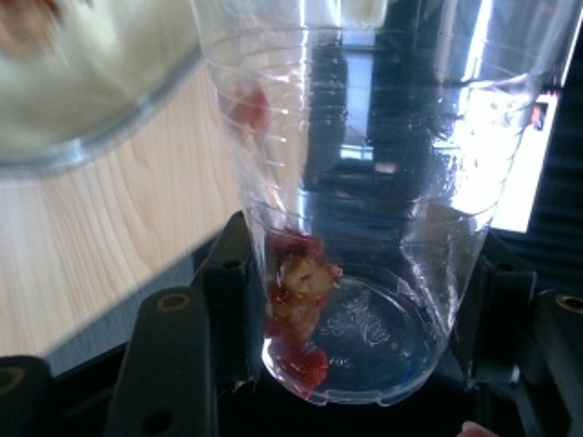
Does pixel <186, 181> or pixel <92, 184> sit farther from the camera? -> pixel <186, 181>
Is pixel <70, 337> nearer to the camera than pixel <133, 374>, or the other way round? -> pixel <133, 374>
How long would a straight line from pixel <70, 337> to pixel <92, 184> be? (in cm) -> 10.1 centimeters
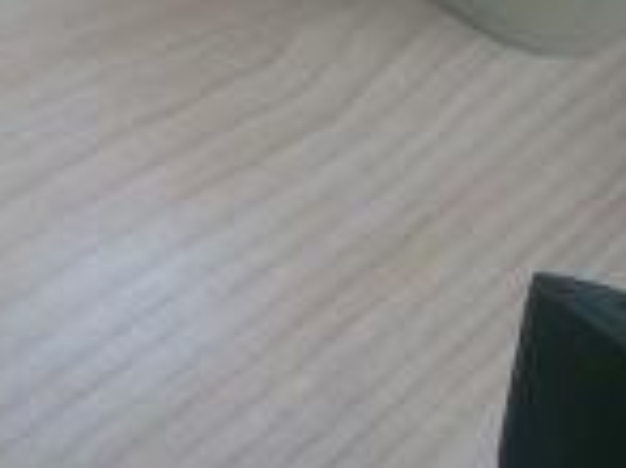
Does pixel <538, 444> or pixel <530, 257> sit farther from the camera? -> pixel <530, 257>
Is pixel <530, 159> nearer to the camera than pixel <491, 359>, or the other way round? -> pixel <491, 359>
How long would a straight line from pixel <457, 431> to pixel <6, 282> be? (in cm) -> 7.6 centimeters
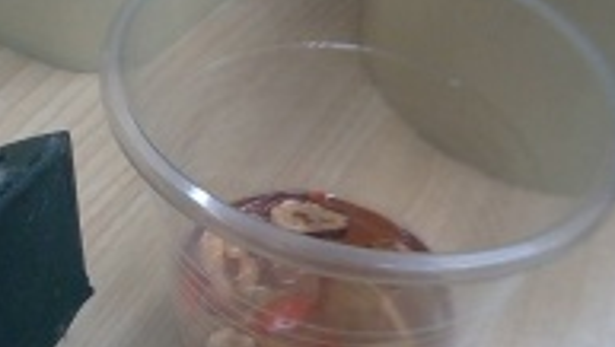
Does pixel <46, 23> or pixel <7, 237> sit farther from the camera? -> pixel <46, 23>
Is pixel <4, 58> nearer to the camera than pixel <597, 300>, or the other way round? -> pixel <597, 300>
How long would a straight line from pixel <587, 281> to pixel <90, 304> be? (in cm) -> 13.2 centimeters
